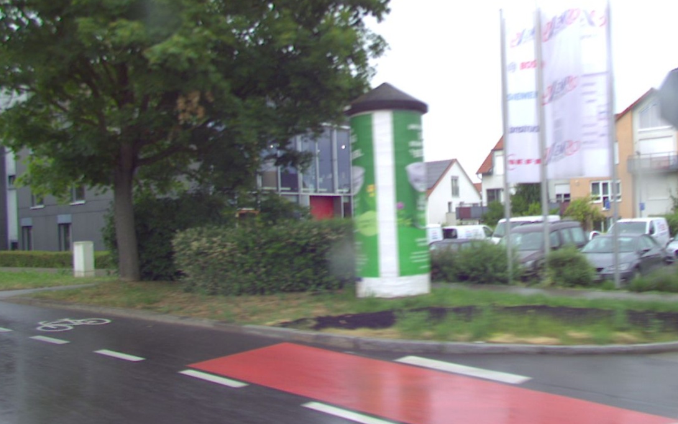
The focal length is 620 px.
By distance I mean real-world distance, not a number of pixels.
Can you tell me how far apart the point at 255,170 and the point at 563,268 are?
712 cm

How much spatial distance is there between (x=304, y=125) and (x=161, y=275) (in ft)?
15.6

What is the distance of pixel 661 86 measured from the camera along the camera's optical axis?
885cm

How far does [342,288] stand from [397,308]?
2.74 metres

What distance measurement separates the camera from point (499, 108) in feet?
48.2

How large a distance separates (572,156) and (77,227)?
78.8 ft

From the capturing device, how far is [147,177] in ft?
55.8

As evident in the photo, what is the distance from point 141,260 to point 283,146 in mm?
4548

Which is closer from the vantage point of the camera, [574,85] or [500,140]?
[574,85]

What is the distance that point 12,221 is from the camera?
117 ft

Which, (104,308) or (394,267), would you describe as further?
(104,308)

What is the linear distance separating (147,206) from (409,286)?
7.27 m

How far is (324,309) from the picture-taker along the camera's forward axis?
30.5 feet

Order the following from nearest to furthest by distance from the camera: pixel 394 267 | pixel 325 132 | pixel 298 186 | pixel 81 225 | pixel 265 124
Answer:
pixel 394 267
pixel 265 124
pixel 325 132
pixel 298 186
pixel 81 225

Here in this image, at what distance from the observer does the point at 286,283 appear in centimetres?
1130

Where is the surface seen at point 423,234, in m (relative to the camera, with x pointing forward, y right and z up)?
(9.90, 1.37, -0.36)

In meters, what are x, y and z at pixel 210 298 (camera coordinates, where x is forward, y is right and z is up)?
(11.17, -2.21, -1.48)

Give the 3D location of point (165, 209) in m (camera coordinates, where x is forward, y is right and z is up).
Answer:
(14.87, -3.94, 0.04)

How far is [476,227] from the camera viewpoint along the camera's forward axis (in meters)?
15.1

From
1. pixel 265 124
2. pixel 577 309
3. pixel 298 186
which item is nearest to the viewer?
pixel 577 309

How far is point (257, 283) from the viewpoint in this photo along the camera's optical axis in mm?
11206

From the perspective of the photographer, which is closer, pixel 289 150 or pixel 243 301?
pixel 243 301

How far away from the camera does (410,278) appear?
966 centimetres
